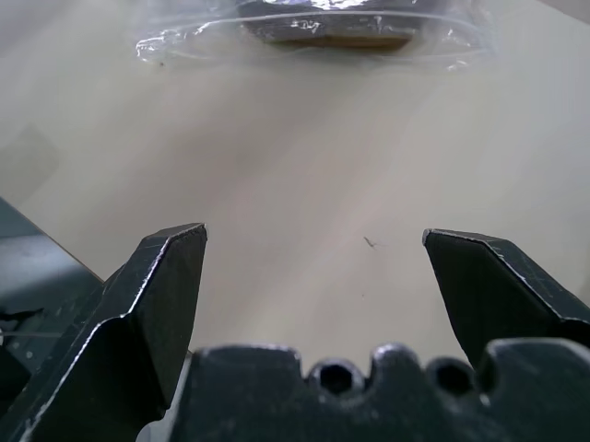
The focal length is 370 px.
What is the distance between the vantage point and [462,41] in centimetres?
27.4

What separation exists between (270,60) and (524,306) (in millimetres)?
254

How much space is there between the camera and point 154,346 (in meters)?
0.062

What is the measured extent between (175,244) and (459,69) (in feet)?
0.876

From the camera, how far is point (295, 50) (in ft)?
0.893

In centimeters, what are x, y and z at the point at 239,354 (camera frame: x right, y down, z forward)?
(-0.8, 2.1, 5.7)

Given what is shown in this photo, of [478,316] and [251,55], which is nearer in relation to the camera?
[478,316]

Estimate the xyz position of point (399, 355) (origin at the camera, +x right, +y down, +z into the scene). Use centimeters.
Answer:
(1.8, 2.3, 6.1)

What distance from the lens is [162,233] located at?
0.086m

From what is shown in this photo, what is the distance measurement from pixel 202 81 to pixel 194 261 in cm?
21.7

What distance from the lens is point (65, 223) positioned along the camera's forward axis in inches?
9.38

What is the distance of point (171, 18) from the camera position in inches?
11.28

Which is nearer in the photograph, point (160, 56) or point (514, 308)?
point (514, 308)

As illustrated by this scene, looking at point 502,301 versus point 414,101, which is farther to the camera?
point 414,101

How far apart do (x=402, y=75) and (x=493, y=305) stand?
0.232 metres

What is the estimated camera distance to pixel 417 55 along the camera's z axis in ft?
0.887

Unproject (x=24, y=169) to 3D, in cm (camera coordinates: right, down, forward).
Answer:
(-18.6, -3.6, 25.2)

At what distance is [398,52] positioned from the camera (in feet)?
0.892

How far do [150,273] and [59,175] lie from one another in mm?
231

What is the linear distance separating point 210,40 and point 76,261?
7.35 inches

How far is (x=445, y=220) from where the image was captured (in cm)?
22.5
